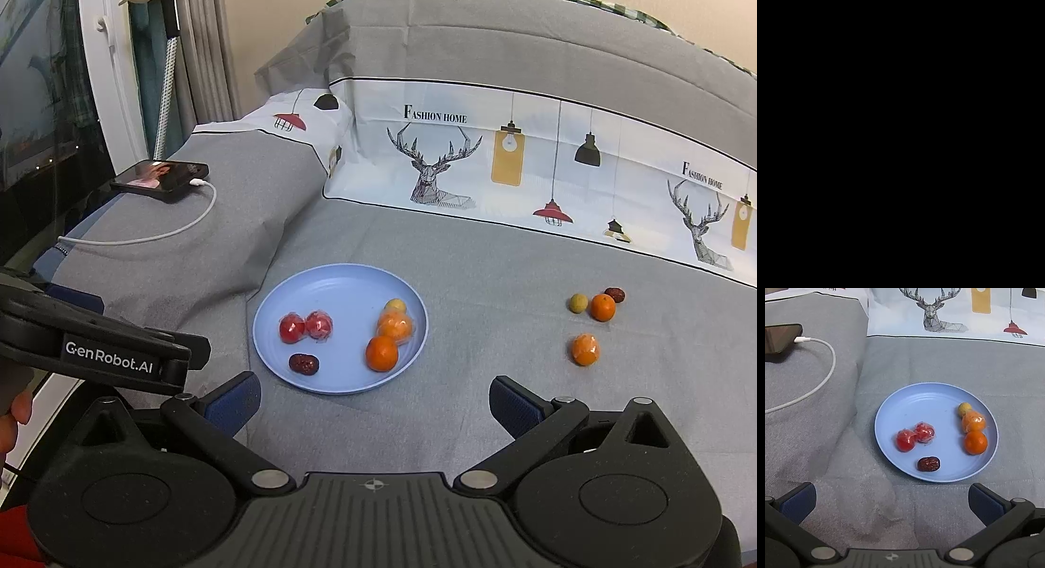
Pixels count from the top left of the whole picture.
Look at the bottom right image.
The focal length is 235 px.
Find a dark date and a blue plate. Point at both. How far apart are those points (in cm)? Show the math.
Dark date: at (928, 464), depth ≈ 33.1 cm
Blue plate: at (901, 409), depth ≈ 41.0 cm
Offset in the image plane ≈ 9.2 cm
Depth offset = 41.0 − 33.1 = 7.9 cm
Distance = √(offset in the image plane² + depth offset²) = √(9.2² + 7.9²) = 12.1 cm
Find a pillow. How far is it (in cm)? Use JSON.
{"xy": [774, 393], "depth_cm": 25.0}
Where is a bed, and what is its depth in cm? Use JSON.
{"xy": [1026, 438], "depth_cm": 37.3}
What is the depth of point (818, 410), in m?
0.275
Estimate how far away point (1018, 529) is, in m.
0.072
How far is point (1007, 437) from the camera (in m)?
0.378
